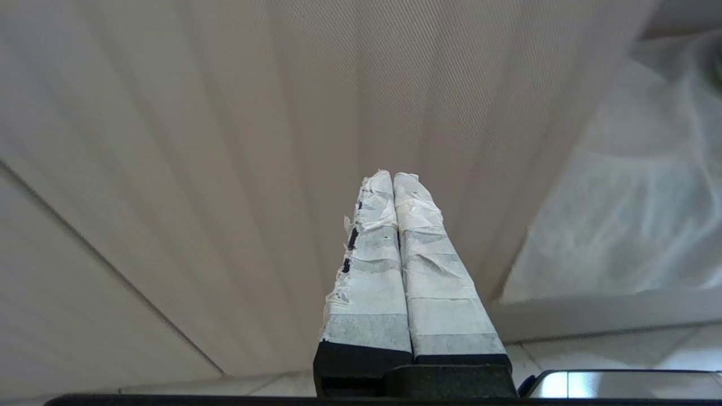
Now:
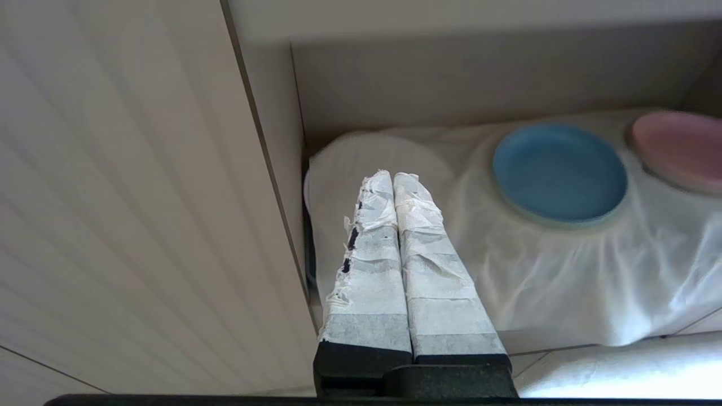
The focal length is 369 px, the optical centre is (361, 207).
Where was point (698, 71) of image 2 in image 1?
out of view
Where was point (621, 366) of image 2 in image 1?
out of view
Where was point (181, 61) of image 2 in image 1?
out of view
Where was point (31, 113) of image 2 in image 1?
out of view
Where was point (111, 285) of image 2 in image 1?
[312, 163]
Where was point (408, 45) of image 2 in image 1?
out of view
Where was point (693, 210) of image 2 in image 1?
out of view
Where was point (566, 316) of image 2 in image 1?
out of view
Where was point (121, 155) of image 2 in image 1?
out of view
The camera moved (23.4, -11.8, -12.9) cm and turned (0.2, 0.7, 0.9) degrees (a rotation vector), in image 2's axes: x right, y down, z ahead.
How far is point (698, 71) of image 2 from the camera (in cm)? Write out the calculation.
In image 1: out of view, so can't triangulate
Depth by eye: about 71.7 cm
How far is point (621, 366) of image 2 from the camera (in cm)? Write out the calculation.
In image 1: out of view, so can't triangulate
Depth by eye: about 87.9 cm
